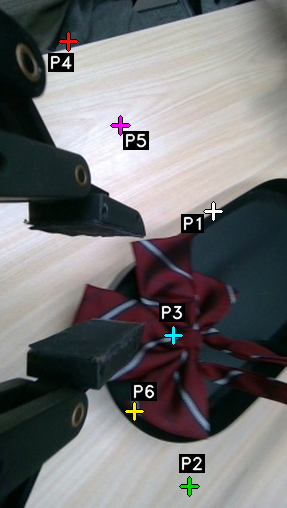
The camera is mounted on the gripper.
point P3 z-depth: 20 centimeters
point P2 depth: 22 centimeters
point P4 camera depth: 32 centimeters
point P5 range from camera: 25 centimeters
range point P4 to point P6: 40 centimeters
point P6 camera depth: 18 centimeters
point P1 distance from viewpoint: 27 centimeters
